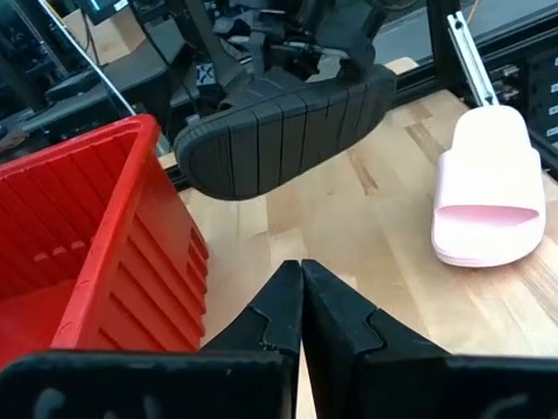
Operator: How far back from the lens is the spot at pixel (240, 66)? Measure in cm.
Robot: 57.7
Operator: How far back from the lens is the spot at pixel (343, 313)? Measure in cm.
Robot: 7.2
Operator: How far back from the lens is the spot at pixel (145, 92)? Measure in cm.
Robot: 95.2
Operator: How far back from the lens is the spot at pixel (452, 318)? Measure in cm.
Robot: 35.6
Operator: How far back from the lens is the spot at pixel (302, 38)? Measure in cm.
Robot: 37.8
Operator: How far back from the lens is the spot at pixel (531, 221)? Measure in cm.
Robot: 37.5
